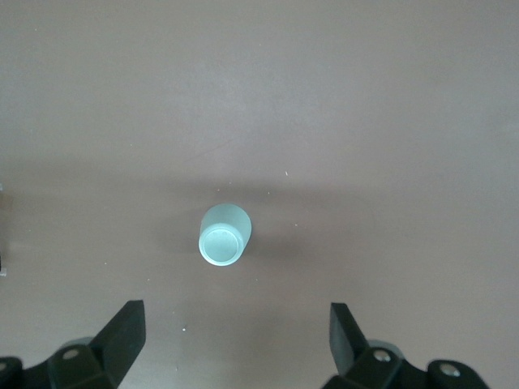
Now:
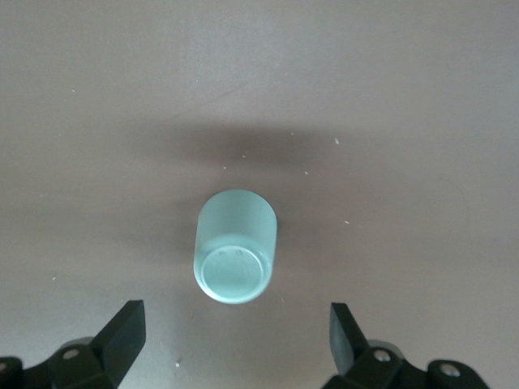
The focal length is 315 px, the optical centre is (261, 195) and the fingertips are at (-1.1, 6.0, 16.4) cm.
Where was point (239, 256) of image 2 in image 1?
[225, 236]
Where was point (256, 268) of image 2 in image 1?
[235, 244]
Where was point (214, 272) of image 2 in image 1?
[210, 245]
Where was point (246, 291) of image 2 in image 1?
[228, 257]
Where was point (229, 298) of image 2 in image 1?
[219, 262]
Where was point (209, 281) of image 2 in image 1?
[207, 250]
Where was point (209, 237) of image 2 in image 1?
[208, 225]
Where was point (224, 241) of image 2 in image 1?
[217, 226]
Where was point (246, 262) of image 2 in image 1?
[229, 240]
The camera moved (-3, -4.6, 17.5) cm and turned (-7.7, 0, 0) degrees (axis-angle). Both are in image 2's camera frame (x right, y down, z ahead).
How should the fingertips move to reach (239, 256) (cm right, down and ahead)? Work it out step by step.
Match in image 1: (225, 236)
Lens distortion: small
Corrected for the turn = (225, 236) rotated by (7.7, 0, 0) degrees = (225, 193)
Parallax in y = 193 - 256 = -63 px
Pixels from centre = 193 - 195 = -2 px
Depth = (focal length × move down - pixels from centre × move ahead) / parallax = (315 × (-4.6) - (-2) × 17.5) / (-63) = (-1449 - (-35)) / (-63) = -1414 / (-63) = 22.4 cm
Right of the camera = (x - centre x) × depth / focal length = (239 - 261) × 22.4 / 315 = -1.6 cm
Down from the camera = (y - centre y) × depth / focal length = (256 - 195) × 22.4 / 315 = 4.3 cm
From the fingertips = (right, down, depth) - fingertips = (-1.6, 4.3, 22.4) - (-1.1, 6.0, 16.4) = (-0.5, -1.7, 6.0) cm
Is that point where the fingertips would close? no
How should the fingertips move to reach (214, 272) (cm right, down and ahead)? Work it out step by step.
Match in image 1: (210, 245)
Lens distortion: small
Corrected for the turn = (210, 245) rotated by (7.7, 0, 0) degrees = (211, 202)
Parallax in y = 202 - 272 = -70 px
Pixels from centre = 202 - 195 = 7 px
Depth = (focal length × move down - pixels from centre × move ahead) / parallax = (315 × (-4.6) - 7 × 17.5) / (-70) = (-1449 - 122.5) / (-70) = -1571.5 / (-70) = 22.4 cm
Right of the camera = (x - centre x) × depth / focal length = (214 - 261) × 22.4 / 315 = -3.3 cm
Down from the camera = (y - centre y) × depth / focal length = (272 - 195) × 22.4 / 315 = 5.5 cm
From the fingertips = (right, down, depth) - fingertips = (-3.3, 5.5, 22.4) - (-1.1, 6.0, 16.4) = (-2.2, -0.5, 6.0) cm
Is that point where the fingertips would close? no
